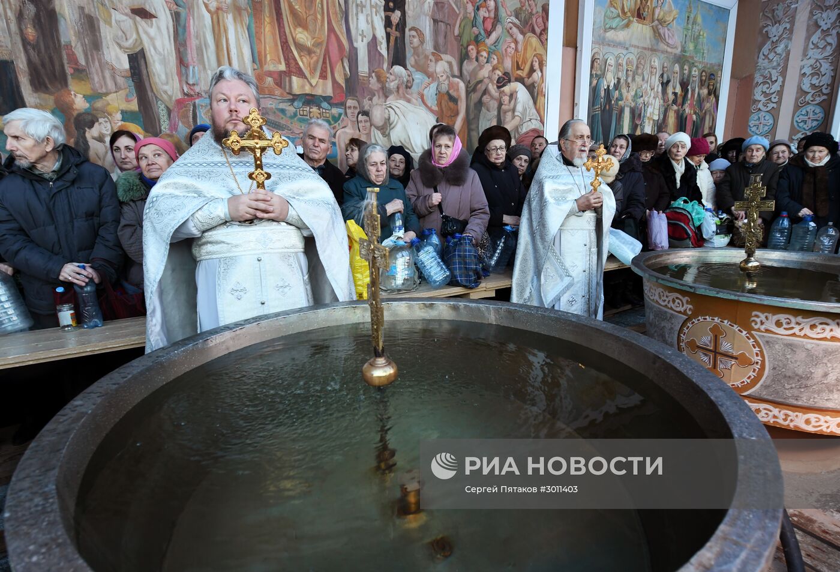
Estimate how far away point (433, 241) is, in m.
3.825
